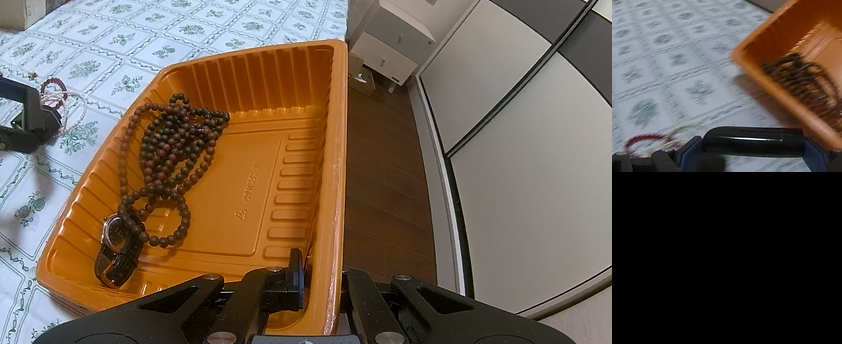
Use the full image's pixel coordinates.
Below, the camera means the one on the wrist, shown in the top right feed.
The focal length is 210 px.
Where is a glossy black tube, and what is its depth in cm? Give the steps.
Location: (753, 141)
Endpoints: (702, 140), (805, 143)
Apparent size = sqrt((805 - 702)**2 + (143 - 140)**2) = 103 px
Actual size ~ 7.1 cm
Depth = focal length * actual size / apparent size = 210 * 7.1 / 103 = 14.5 cm
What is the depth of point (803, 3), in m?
0.31
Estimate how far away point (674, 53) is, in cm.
36.0
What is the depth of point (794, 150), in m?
0.14
